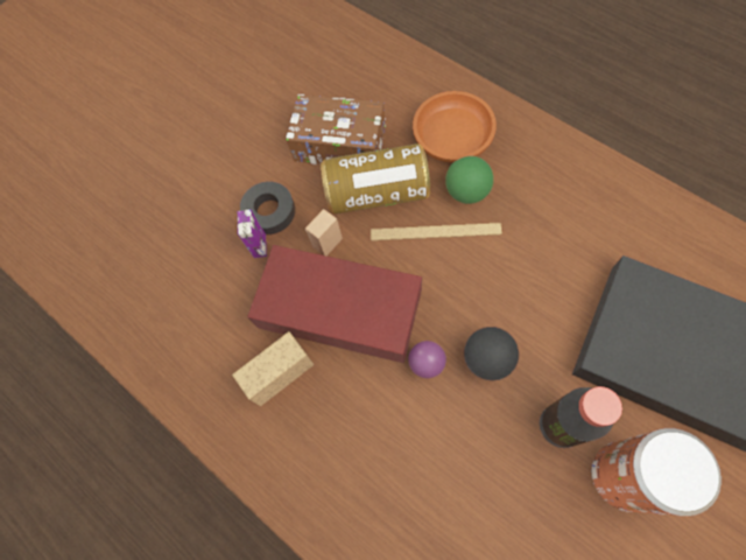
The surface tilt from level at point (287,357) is 0°.
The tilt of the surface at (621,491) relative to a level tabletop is 90°.
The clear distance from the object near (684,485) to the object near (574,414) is 0.7 inches.
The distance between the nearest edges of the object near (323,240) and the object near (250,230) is 2.3 inches.
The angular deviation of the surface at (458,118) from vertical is 90°.
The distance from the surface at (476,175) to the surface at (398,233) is 4.5 inches.
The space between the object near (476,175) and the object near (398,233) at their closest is 1.0 inches.
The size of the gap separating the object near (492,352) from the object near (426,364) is 0.8 inches.
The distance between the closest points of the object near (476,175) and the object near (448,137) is 0.3 inches.
